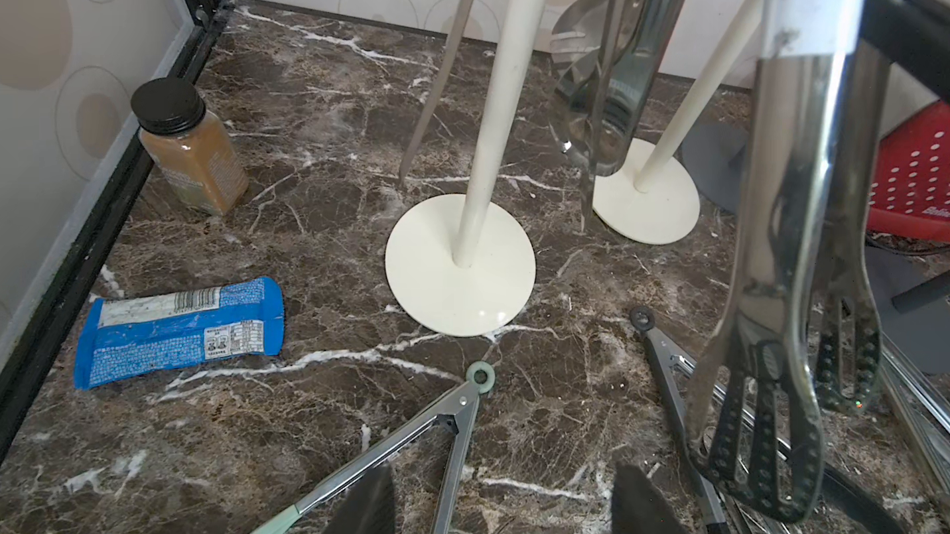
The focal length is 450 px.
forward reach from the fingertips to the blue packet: 0.203 m
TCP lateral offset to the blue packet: 0.239 m to the left
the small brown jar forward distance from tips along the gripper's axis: 0.259 m
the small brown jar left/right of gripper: left
